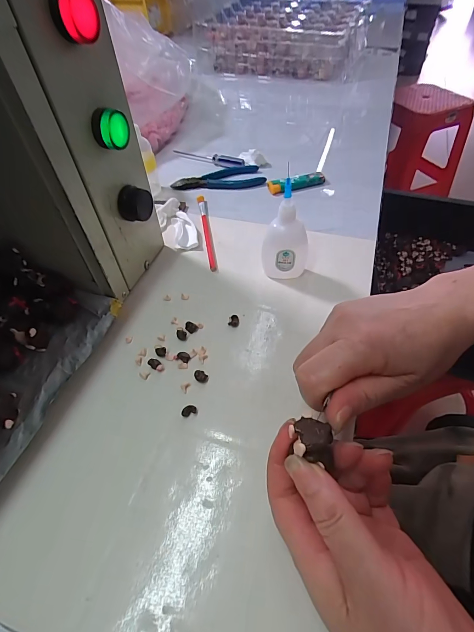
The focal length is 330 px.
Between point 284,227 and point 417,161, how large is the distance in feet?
4.780

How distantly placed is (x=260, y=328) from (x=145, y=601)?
0.205 m

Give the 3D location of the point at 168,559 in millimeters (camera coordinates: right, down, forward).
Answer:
(-42, 147, 201)

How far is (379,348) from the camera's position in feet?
0.639

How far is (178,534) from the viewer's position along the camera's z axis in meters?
0.209

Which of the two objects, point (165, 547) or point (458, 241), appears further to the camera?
point (458, 241)

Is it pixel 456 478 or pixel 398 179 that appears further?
pixel 398 179

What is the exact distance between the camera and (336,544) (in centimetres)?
15.7

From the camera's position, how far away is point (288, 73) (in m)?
0.705

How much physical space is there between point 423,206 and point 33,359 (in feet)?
2.742

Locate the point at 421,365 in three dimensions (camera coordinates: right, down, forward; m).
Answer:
(0.109, 0.029, 0.198)

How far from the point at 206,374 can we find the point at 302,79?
0.718 meters

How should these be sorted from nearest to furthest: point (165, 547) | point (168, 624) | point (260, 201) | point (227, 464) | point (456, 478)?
point (168, 624) → point (165, 547) → point (227, 464) → point (456, 478) → point (260, 201)

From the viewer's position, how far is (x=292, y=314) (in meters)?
0.316

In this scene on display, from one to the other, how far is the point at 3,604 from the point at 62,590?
32mm

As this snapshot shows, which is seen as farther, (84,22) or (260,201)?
(260,201)

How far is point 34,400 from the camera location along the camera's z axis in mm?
256

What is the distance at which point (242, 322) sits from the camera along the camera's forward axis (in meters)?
0.315

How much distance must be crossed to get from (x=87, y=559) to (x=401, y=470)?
29.5 centimetres

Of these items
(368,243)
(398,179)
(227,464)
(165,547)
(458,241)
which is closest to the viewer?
(165,547)

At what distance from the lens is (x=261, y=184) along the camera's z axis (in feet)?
1.525

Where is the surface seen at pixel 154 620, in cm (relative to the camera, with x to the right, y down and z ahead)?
(-4.6, 16.8, 18.4)

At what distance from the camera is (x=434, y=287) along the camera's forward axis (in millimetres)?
232
